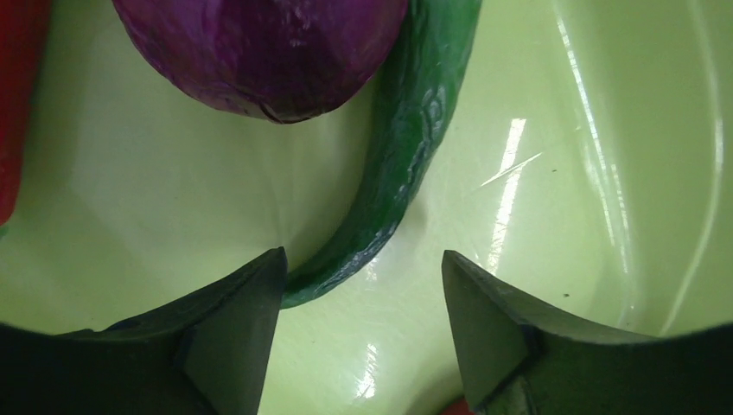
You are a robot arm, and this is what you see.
fingertips to the long green vegetable: 3.0in
claw tip to the red chili at pixel (22, 62) distance: 4.9in
